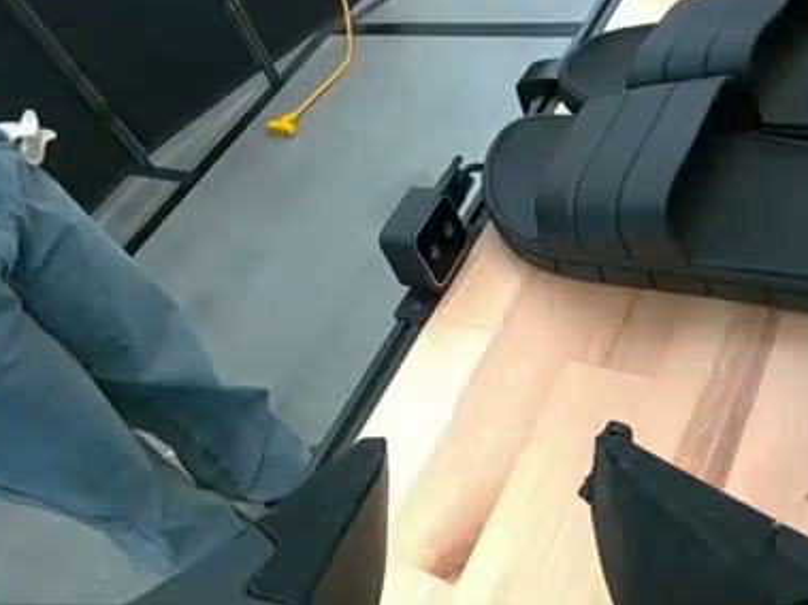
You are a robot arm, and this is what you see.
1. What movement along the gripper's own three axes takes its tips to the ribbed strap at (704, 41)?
Right by 147mm, up by 80mm, forward by 325mm
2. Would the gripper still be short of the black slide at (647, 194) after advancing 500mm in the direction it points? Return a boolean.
False
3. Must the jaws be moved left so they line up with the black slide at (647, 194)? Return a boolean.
False
